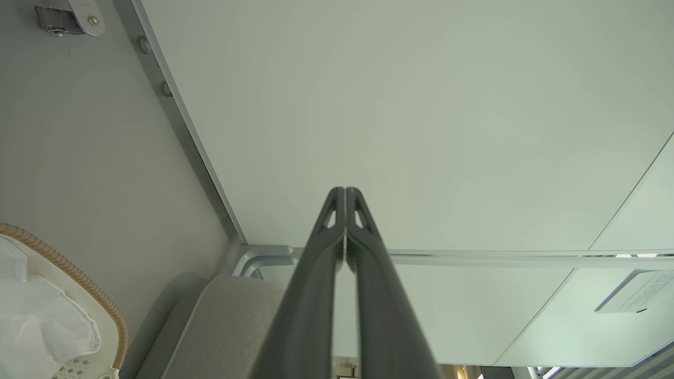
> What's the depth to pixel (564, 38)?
43.1 cm
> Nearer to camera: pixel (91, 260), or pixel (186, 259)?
Pixel (91, 260)
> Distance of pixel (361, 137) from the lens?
60.8 cm
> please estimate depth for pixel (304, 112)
57.9 cm
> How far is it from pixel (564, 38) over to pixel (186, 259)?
98.8 cm
